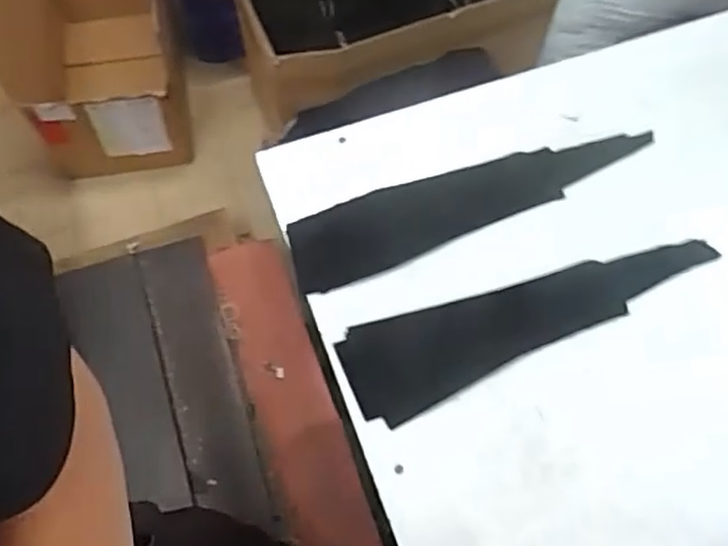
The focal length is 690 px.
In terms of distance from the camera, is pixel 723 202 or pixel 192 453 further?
pixel 192 453

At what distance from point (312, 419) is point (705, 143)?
904 millimetres

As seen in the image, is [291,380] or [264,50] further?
[291,380]

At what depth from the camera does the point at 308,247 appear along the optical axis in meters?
0.845

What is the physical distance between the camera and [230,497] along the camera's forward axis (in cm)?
135.3

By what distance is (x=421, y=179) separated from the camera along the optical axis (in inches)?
34.95

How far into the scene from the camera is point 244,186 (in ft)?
5.549

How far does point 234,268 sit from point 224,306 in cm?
9.1

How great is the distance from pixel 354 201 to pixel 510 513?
41.3 cm

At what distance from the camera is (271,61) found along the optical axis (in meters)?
1.248

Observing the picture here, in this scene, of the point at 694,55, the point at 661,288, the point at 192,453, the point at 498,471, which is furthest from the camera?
the point at 192,453

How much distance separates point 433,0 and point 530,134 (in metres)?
0.629

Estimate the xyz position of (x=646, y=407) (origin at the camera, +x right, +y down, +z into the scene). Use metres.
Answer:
(0.322, 0.153, 0.781)

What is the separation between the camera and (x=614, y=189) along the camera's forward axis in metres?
0.870

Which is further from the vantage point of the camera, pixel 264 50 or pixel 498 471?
pixel 264 50

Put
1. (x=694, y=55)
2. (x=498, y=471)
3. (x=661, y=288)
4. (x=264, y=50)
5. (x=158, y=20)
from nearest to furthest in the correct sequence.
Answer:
(x=498, y=471) < (x=661, y=288) < (x=694, y=55) < (x=264, y=50) < (x=158, y=20)

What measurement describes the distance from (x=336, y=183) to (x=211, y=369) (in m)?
0.723

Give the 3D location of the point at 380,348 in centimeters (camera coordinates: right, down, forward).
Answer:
(1.9, 8.9, 80.5)

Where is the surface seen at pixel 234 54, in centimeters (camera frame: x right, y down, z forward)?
(-34.1, -57.7, 180.8)

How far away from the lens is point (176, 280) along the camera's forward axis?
152.8 cm

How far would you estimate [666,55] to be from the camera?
0.914 metres

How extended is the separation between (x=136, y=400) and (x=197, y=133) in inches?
28.72

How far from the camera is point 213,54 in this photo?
181.4cm
